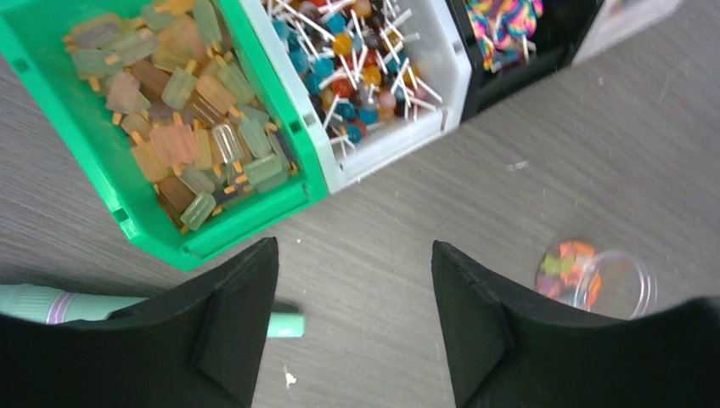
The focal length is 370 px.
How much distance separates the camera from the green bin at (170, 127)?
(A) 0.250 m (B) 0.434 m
A
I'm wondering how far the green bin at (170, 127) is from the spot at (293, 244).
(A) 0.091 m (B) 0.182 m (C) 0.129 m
C
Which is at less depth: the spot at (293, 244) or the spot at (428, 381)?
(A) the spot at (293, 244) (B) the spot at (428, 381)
A
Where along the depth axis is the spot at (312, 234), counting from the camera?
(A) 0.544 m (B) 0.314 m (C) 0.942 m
B
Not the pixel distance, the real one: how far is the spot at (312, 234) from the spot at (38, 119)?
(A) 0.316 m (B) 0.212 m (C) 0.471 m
B
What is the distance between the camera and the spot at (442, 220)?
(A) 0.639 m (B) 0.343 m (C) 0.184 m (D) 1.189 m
B
